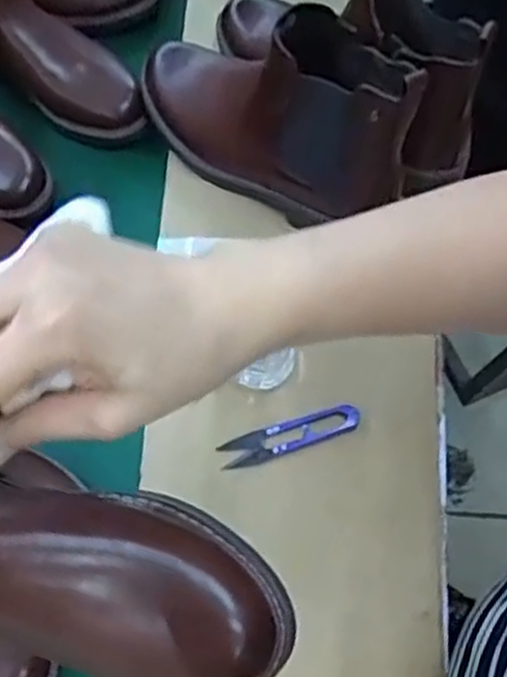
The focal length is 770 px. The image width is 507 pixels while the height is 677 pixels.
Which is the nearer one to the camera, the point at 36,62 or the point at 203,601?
the point at 203,601

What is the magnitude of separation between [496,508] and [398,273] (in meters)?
1.206

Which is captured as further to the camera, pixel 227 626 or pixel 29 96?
pixel 29 96

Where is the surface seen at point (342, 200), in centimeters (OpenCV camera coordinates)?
(7.9, -11.7, 69.2)

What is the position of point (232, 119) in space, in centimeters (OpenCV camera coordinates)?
(-1.6, -17.8, 67.3)

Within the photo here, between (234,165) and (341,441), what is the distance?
0.263 meters

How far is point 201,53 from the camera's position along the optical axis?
2.421 ft

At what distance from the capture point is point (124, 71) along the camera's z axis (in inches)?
31.77

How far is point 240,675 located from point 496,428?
3.874 feet

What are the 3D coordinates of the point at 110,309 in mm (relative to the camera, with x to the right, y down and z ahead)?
(-48, -8, 265)

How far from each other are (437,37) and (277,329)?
43.5 cm

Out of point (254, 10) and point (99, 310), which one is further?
point (254, 10)

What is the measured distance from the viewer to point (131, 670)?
344mm

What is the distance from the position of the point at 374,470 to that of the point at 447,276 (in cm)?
33.2

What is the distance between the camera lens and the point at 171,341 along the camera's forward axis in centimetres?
27.7

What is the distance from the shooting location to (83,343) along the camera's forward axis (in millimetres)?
262

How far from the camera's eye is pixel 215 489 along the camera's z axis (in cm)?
62.0

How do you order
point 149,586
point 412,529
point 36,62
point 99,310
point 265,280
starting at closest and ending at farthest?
point 99,310
point 265,280
point 149,586
point 412,529
point 36,62

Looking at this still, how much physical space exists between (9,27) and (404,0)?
1.189 ft

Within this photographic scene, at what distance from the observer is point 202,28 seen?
2.936 feet

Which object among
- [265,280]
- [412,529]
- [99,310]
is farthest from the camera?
[412,529]

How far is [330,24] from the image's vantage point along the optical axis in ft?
2.000

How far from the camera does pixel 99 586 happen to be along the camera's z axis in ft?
1.102
